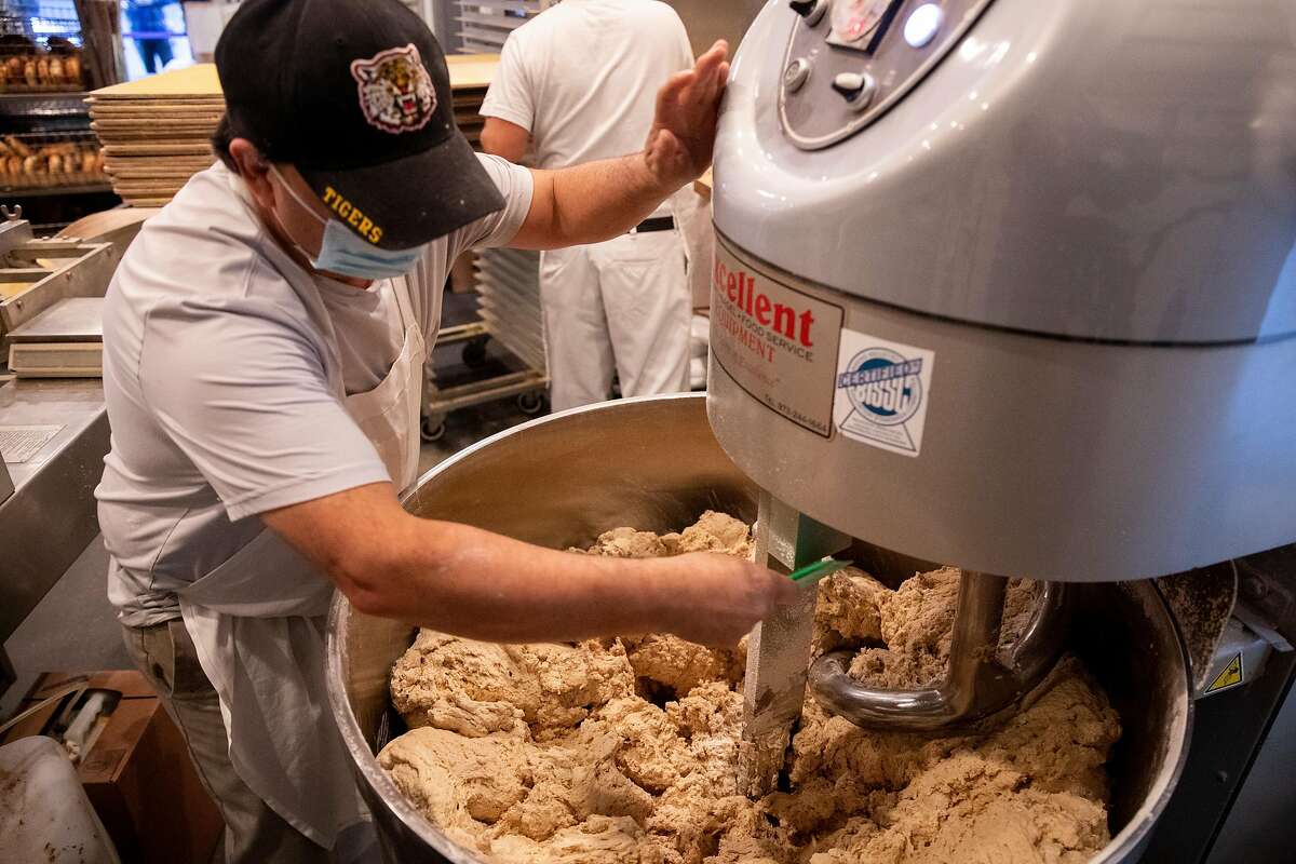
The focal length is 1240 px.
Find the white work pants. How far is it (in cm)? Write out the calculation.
Position in the image: (616, 318)
Endpoints: (585, 404), (646, 232)
Apparent size = sqrt((646 - 585)**2 + (404 - 232)**2) = 182 px
Physical size ~ 40.8 cm
Depth = focal length * physical size / apparent size = 1240 * 40.8 / 182 = 278.0 cm
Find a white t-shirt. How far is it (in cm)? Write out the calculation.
Position in the image: (240, 381)
Endpoints: (108, 591), (485, 156)
Apparent size = sqrt((485 - 108)**2 + (591 - 156)**2) = 576 px
Physical size ~ 53.6 cm
Depth = focal length * physical size / apparent size = 1240 * 53.6 / 576 = 115.4 cm
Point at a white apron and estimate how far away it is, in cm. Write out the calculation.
Position in the image: (286, 631)
Endpoints: (255, 791), (395, 281)
Apparent size = sqrt((395 - 255)**2 + (791 - 281)**2) = 529 px
Physical size ~ 62.1 cm
Depth = focal length * physical size / apparent size = 1240 * 62.1 / 529 = 145.6 cm
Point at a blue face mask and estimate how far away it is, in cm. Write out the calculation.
Position in the image: (350, 247)
Endpoints: (270, 169), (403, 274)
Apparent size = sqrt((403 - 270)**2 + (274 - 169)**2) = 169 px
Physical size ~ 15.9 cm
Depth = focal length * physical size / apparent size = 1240 * 15.9 / 169 = 116.7 cm
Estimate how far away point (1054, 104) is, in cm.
83.9
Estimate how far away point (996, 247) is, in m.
0.865
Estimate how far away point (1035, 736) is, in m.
1.223
